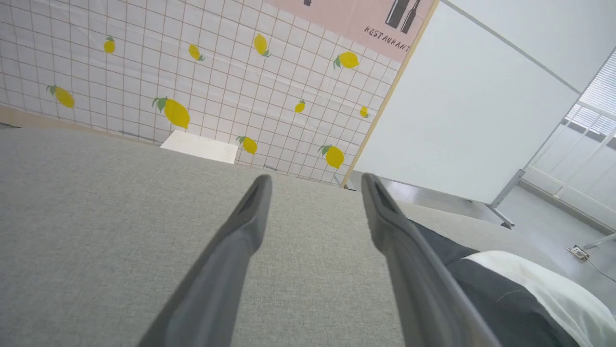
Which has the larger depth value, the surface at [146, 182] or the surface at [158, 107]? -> surface at [158, 107]
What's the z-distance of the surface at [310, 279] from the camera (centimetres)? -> 23.1
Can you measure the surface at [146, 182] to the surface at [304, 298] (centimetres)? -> 21.8
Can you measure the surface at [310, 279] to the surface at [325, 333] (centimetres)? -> 4.9
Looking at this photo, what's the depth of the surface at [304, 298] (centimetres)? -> 21.2
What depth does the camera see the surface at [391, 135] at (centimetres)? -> 116.8
